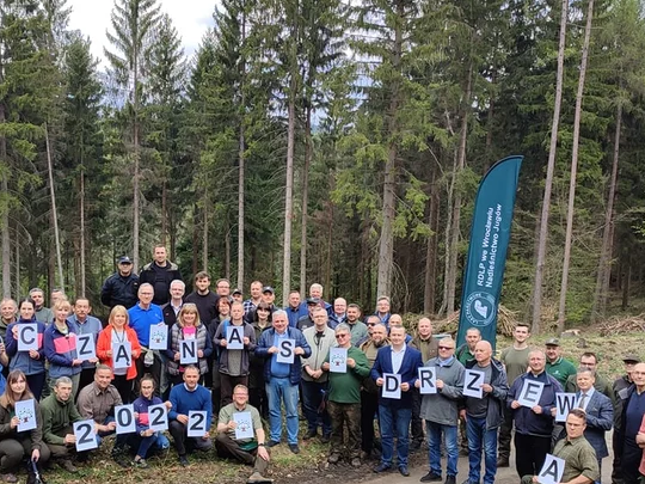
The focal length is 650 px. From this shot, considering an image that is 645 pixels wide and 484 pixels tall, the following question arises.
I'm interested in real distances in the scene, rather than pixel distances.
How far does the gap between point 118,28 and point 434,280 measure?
19201mm

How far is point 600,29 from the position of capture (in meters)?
24.9

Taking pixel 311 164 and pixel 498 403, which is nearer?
pixel 498 403

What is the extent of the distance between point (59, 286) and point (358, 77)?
2246 centimetres

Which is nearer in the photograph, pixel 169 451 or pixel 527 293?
pixel 169 451

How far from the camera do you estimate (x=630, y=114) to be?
30.3m

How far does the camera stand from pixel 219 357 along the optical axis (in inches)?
389

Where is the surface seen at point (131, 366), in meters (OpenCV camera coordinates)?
(-2.76, 1.80, 9.06)

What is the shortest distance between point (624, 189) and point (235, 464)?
27.2 metres

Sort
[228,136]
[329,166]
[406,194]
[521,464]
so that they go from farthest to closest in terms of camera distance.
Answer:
[329,166] → [228,136] → [406,194] → [521,464]

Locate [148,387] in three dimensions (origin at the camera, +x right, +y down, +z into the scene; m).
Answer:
(-2.37, 1.99, 8.53)

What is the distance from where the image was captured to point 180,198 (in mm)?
37158

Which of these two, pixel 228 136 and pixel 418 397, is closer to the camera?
pixel 418 397

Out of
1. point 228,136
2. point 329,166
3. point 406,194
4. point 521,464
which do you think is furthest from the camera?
point 329,166

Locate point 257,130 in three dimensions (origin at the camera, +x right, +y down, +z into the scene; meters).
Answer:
(-2.77, -4.54, 27.17)

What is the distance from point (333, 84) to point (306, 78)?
3371 mm

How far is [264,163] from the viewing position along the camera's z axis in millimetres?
31667

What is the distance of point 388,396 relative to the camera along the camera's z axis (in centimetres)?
909

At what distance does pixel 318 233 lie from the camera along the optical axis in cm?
3871

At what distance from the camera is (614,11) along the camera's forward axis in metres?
28.4

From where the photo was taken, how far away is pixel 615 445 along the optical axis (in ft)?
27.4

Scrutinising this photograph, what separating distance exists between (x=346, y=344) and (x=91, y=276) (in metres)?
32.4

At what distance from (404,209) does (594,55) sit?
9.44m
